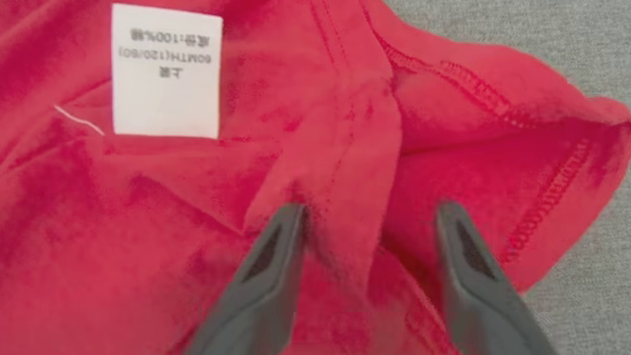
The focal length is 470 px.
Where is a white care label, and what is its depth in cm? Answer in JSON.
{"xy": [162, 40], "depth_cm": 12.2}
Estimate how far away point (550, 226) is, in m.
0.146
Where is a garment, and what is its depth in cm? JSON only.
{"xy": [15, 245], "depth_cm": 13.4}
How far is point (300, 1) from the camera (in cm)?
17.6
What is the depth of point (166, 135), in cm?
13.5
